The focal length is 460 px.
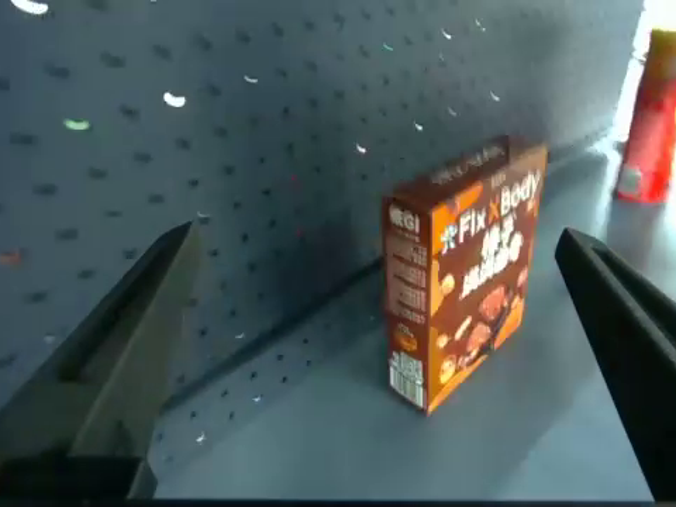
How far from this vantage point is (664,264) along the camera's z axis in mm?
474

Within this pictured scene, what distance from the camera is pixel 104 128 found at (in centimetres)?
23.7

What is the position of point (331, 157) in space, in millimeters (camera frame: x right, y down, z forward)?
(-4, -73, 350)

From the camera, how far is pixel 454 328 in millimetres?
317

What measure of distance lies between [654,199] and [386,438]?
1.601 ft

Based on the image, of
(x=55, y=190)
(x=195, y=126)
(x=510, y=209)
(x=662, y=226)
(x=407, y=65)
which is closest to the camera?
(x=55, y=190)

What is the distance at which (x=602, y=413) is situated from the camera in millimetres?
321

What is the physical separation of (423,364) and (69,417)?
0.884 ft

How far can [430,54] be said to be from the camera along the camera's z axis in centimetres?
38.4

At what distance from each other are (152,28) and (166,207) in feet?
0.311

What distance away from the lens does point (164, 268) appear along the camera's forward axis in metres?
0.105

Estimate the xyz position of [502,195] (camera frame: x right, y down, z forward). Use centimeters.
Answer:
(10.9, -3.8, 30.2)

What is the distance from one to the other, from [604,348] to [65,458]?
0.105 metres

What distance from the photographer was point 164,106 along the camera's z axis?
25.2 centimetres

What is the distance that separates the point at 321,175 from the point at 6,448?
0.981 ft

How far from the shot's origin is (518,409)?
0.333 metres

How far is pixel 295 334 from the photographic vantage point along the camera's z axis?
365 millimetres

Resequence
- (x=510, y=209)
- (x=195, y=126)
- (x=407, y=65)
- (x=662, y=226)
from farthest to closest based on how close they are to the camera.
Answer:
(x=662, y=226)
(x=407, y=65)
(x=510, y=209)
(x=195, y=126)

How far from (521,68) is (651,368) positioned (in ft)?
1.582

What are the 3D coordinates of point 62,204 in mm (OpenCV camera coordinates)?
(-139, -24, 235)

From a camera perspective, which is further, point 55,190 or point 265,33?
point 265,33

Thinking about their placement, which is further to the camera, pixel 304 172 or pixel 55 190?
pixel 304 172

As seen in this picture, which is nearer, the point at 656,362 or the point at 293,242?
the point at 656,362
